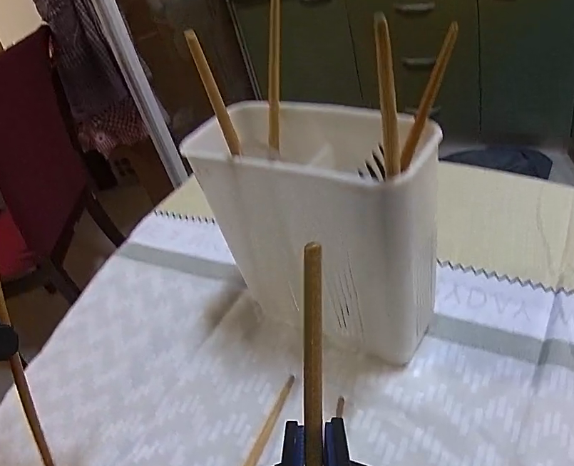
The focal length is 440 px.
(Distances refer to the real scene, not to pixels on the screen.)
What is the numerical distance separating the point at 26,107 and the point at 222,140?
3.405 ft

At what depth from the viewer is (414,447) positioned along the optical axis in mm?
240

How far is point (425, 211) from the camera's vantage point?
21.6cm

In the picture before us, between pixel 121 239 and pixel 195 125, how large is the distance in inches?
21.98

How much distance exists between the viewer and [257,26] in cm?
157.7

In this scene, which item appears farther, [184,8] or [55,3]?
[184,8]

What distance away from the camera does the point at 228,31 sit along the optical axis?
1563 mm

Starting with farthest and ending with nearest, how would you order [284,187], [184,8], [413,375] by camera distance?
[184,8] > [413,375] > [284,187]

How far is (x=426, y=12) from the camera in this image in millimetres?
1401

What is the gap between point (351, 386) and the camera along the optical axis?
0.284 m

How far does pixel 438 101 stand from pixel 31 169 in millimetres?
1452

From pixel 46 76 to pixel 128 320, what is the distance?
42.41 inches

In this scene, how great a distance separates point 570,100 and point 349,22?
91.0 centimetres

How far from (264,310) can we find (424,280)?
14.3 cm

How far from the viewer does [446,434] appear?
0.788 feet

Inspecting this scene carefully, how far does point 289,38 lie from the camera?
1590 millimetres

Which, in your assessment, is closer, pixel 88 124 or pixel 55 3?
pixel 55 3

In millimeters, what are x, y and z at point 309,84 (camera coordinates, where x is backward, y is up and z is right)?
(-1727, 613, 86)

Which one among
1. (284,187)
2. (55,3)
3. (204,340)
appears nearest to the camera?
(284,187)

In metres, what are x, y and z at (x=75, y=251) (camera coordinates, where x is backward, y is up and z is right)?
(-1.873, -0.044, -0.972)

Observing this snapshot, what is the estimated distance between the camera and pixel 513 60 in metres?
1.431

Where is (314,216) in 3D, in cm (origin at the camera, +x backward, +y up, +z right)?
(-22.5, 0.8, 1.4)

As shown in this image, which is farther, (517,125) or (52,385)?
(517,125)
